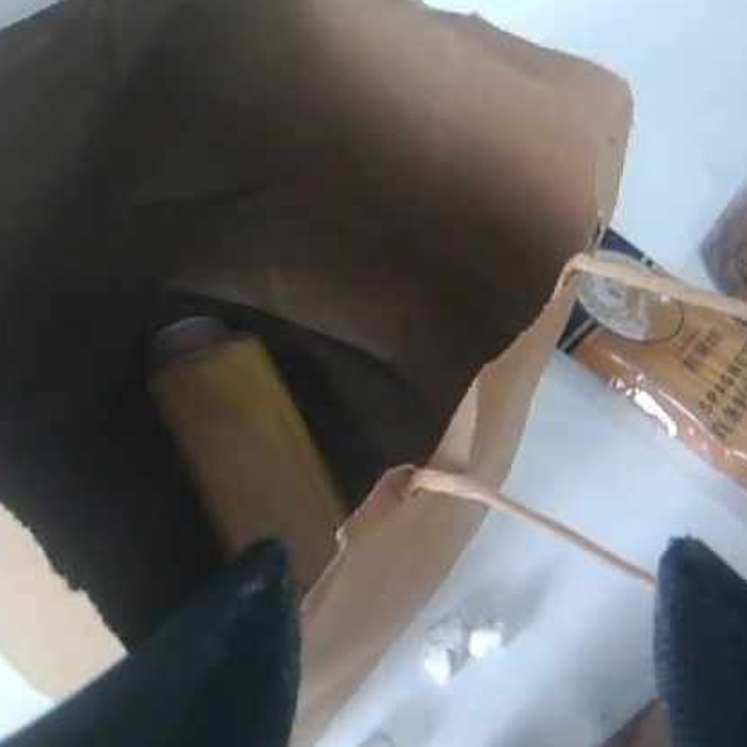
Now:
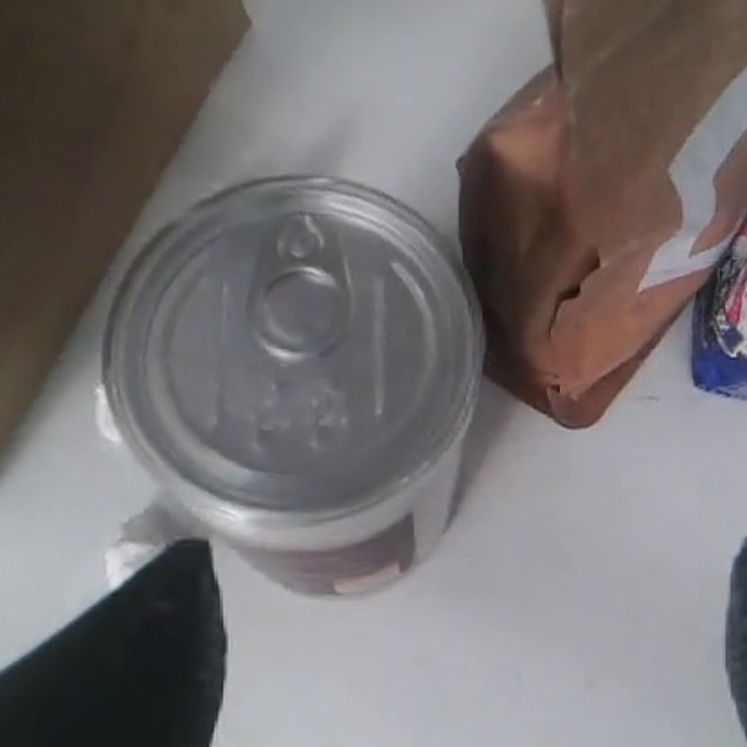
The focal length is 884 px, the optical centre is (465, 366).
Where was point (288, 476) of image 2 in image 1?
out of view
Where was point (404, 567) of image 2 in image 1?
out of view
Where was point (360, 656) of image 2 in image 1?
out of view
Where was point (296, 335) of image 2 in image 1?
out of view
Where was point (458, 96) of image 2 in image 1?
[634, 562]
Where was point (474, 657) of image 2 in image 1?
out of view
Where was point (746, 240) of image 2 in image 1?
out of view
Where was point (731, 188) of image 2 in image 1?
out of view
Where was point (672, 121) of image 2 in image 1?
out of view
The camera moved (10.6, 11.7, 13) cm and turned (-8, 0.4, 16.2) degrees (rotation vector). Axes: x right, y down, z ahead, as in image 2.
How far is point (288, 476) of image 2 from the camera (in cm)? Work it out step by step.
Match in image 1: out of view, so can't triangulate
Depth ≈ 16.9 cm
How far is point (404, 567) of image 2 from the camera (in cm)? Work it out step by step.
Match in image 1: out of view, so can't triangulate
Depth ≈ 25.6 cm
